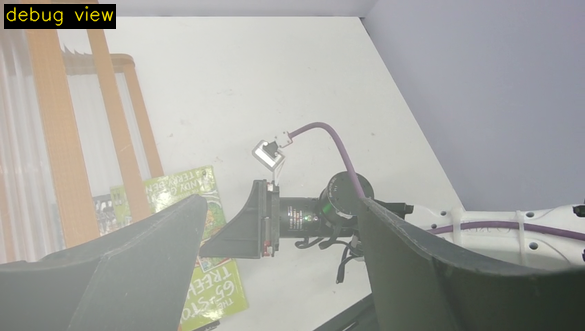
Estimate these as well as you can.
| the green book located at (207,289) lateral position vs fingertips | left by 101 mm |
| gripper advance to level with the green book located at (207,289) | 37 mm |
